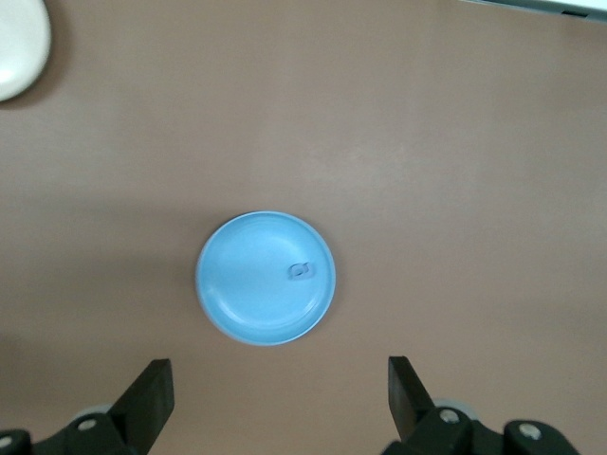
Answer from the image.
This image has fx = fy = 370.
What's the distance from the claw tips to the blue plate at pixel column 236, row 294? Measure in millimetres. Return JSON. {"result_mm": 394}
